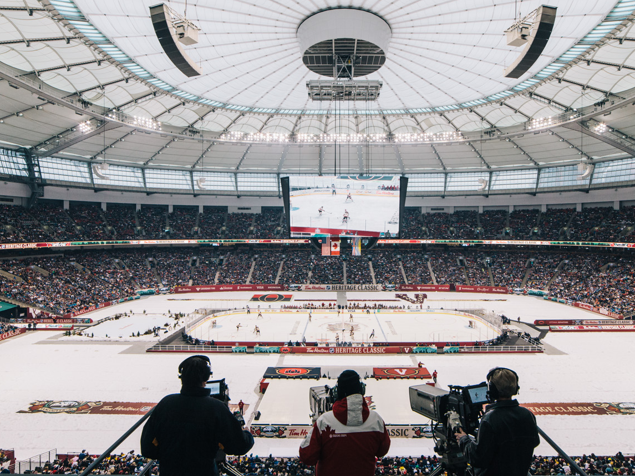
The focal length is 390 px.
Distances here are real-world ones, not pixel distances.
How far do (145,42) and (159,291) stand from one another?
37.5 m

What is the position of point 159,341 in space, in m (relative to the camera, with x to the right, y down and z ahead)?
(-12.66, 8.29, 32.56)

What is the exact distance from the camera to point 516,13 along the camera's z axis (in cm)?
1904

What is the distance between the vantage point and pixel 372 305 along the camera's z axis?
45018 millimetres

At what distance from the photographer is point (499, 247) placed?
61578mm

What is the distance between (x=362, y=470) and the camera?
3538 millimetres

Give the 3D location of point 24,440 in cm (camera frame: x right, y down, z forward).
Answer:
(-1280, 885, 1817)

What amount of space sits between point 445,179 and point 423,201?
239 inches

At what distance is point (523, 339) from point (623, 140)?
2951cm

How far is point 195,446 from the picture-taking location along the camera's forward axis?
3382 millimetres

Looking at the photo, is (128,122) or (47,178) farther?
(47,178)

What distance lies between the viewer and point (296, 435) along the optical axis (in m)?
17.9

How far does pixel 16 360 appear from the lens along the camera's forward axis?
28.6 m

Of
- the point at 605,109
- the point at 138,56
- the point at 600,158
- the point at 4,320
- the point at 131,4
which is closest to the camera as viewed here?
the point at 131,4

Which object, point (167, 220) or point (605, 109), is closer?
point (605, 109)

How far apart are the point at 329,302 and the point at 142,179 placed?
35.0 meters

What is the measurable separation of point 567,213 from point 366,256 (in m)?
31.7

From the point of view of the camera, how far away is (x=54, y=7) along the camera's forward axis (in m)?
20.4

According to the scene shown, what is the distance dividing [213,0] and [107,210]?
2008 inches

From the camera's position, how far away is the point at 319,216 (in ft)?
118

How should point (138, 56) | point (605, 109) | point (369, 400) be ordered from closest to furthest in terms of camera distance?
point (369, 400) < point (138, 56) < point (605, 109)

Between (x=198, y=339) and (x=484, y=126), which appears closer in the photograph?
(x=198, y=339)

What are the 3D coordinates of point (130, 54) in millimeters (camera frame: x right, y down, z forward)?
(-12176, -12116, 25816)
